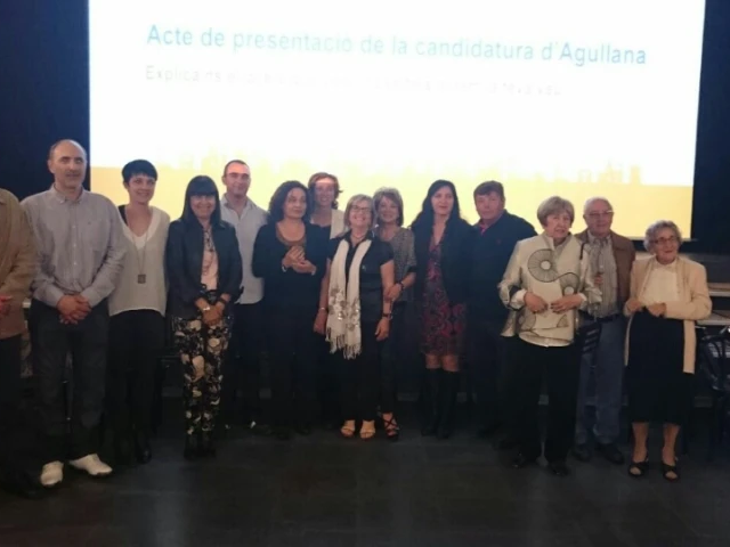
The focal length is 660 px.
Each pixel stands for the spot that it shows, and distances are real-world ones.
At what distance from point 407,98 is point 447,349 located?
6.38 ft

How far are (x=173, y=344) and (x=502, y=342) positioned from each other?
191 cm

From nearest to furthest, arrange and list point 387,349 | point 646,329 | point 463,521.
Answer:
point 463,521, point 646,329, point 387,349

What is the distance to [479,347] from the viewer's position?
4.08 meters

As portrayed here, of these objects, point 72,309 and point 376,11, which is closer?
point 72,309

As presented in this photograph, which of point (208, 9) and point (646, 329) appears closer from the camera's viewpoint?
point (646, 329)

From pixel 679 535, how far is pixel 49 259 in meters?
3.11

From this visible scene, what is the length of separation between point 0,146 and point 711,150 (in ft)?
17.5

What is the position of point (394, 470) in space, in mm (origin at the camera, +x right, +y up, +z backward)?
(155, -1043, -3490)

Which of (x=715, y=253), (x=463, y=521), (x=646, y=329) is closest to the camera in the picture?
(x=463, y=521)

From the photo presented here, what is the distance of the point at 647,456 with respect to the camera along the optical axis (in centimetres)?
369

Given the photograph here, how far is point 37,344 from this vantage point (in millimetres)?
3137

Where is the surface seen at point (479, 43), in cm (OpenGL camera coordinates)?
(83, 166, -474)

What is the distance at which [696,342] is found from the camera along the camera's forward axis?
3.58m

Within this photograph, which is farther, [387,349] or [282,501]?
[387,349]

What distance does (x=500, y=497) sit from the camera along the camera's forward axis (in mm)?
3185

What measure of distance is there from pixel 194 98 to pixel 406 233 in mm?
1941

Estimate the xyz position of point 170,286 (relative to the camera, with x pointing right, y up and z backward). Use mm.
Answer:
(-1005, -68, -3429)

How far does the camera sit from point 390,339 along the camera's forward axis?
426cm

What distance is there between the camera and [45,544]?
2655 mm

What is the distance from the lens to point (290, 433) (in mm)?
3986

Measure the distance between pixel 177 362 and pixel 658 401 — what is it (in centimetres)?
297

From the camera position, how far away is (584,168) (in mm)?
4867
